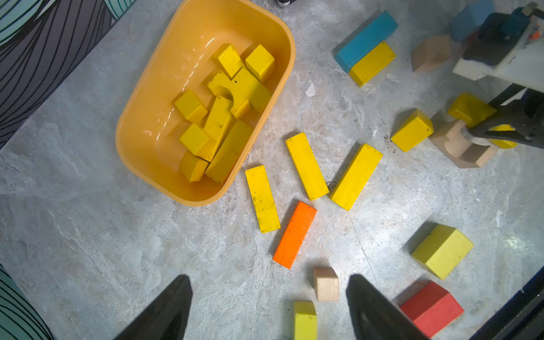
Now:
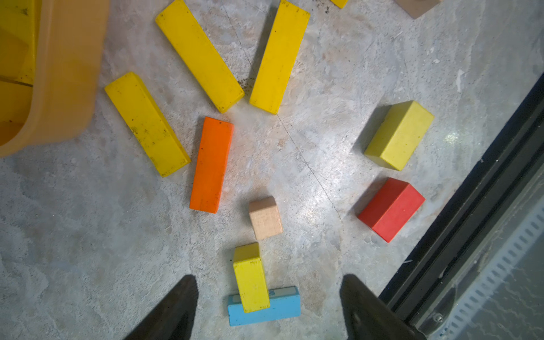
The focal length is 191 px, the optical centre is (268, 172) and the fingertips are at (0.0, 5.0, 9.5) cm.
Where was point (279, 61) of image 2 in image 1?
[357, 178]
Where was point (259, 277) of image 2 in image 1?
[312, 333]
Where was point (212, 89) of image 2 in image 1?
[309, 185]
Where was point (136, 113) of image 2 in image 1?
[258, 189]
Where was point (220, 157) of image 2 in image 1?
[302, 229]
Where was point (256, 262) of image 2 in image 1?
[313, 318]
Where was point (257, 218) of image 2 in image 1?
[322, 283]
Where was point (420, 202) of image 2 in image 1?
[459, 312]
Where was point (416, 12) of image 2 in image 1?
[461, 164]
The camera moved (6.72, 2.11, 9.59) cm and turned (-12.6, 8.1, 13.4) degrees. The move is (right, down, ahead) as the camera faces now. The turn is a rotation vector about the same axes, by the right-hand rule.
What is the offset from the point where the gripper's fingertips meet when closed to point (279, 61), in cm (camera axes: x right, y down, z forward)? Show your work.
Match in image 1: (357, 178)
Lens distortion: small, but non-square pixels can throw off triangulation
Depth by eye ≈ 17.9 cm
Right of the camera ≈ 1.0 cm
Down from the camera ≈ -9.8 cm
From the fingertips = (right, down, depth) - fingertips = (1.0, -9.8, 17.9) - (0.0, 5.0, 9.5) = (1.0, -14.8, 8.4) cm
Between the fingers? no
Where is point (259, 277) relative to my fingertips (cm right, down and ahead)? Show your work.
Match in image 1: (312, 333)
Lens distortion: small
Corrected for the turn = (312, 333) rotated by (12.6, -8.1, -13.4) degrees = (306, 260)
Shift in x = 306 - 259 = 47 px
Pixels from centre = 306 - 268 = 38 px
Depth = (focal length * move right - pixels from centre * move ahead) / shift = (191 * 6.72 - 38 * 9.59) / 47 = (1283.52 - 364.42) / 47 = 919.1 / 47 = 19.6 cm
Right of the camera ≈ -0.9 cm
Down from the camera ≈ 10.2 cm
From the fingertips = (right, down, depth) - fingertips = (-0.9, 10.2, 19.6) - (0.0, 5.0, 9.5) = (-0.9, 5.2, 10.1) cm
Between the fingers? no
